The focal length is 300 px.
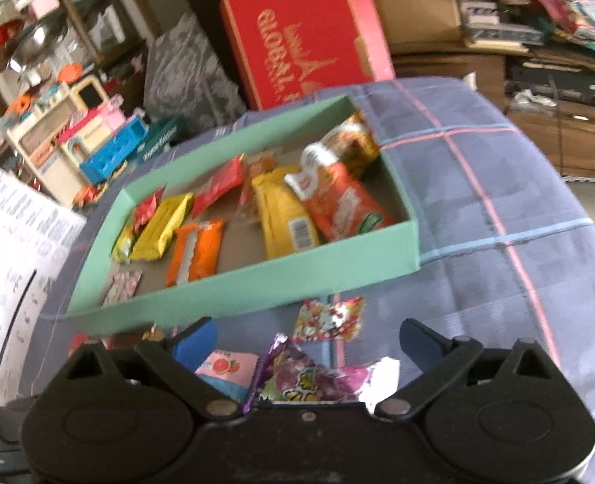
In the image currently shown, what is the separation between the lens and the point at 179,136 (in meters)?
1.05

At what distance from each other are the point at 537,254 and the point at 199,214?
14.15 inches

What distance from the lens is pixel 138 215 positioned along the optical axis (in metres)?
0.38

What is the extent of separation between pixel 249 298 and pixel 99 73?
1408 mm

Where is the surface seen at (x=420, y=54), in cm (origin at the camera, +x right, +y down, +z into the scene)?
(28.8, -45.1, 55.6)

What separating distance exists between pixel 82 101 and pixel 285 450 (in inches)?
48.31

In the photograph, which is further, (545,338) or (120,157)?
(120,157)

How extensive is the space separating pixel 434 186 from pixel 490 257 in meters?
0.10

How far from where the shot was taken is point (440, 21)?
19.41 inches

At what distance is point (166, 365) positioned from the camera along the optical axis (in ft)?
0.23

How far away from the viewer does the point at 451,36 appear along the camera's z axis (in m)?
0.52

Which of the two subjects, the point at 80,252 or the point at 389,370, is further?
the point at 80,252

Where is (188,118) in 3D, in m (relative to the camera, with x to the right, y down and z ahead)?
(-0.445, -0.501, 1.065)

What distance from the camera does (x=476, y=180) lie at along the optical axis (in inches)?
10.03

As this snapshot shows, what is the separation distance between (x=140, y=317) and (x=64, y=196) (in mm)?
917

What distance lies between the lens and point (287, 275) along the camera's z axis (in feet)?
0.70

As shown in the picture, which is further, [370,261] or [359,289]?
[359,289]

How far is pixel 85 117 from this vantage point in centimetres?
78.5

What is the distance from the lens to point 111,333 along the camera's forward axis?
28.6cm

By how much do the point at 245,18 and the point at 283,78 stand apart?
0.598ft

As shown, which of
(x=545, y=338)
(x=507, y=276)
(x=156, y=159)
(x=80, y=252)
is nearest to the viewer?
(x=545, y=338)

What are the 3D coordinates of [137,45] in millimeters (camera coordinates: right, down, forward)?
(-788, -962, 1045)

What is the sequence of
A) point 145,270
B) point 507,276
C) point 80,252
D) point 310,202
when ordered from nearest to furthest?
1. point 507,276
2. point 310,202
3. point 145,270
4. point 80,252
